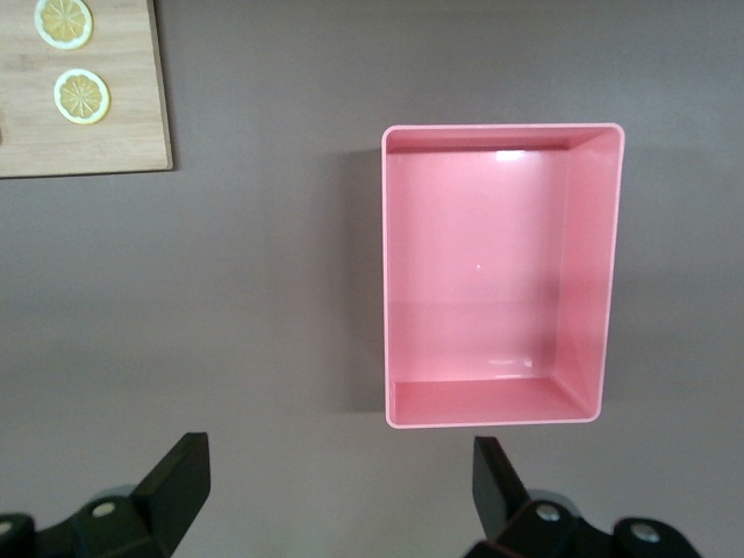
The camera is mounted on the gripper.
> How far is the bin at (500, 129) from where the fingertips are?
38.0 centimetres.
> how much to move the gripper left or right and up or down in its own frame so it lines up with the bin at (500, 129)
Right: 13.9 centimetres, up: 17.7 centimetres.
